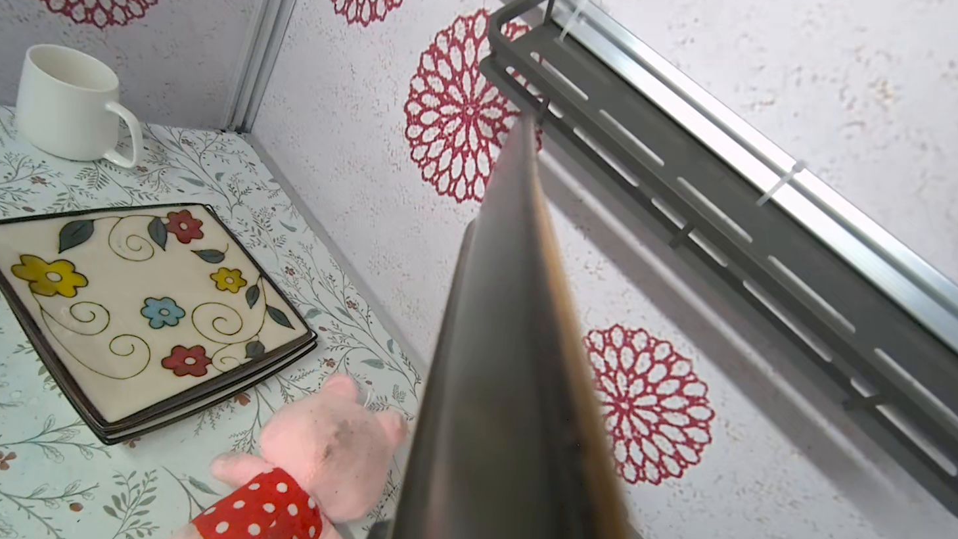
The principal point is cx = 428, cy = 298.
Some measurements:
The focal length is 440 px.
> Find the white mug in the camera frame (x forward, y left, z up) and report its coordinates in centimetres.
(48.1, 39.0, 18.9)
